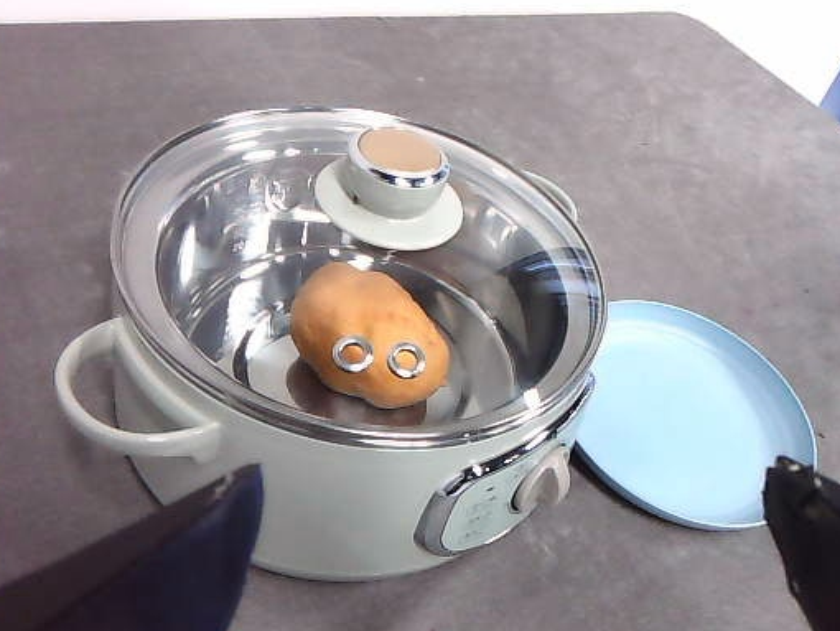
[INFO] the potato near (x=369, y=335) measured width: 9.2 centimetres
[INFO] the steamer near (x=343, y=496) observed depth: 31.5 centimetres
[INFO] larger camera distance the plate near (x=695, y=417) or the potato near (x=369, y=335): the plate
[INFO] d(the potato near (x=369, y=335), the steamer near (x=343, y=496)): 9.7 centimetres
